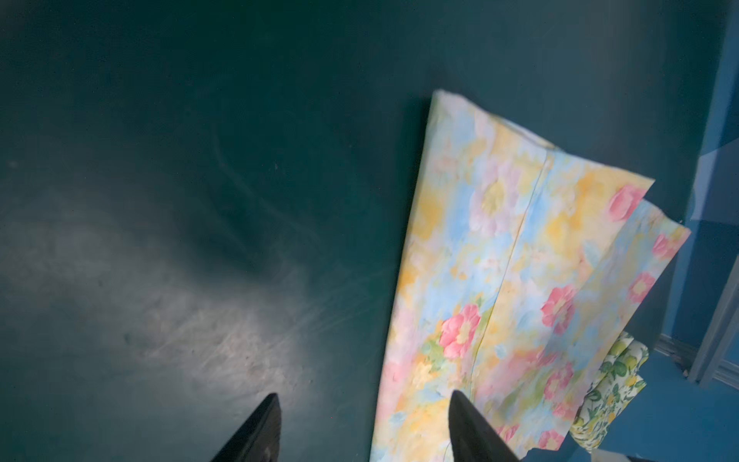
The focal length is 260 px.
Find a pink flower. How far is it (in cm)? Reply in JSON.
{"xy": [458, 328], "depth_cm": 20.1}
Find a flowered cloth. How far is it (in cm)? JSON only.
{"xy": [532, 265], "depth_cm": 23.0}
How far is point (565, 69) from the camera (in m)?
0.174
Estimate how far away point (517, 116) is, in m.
0.167
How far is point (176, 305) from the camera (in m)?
0.110
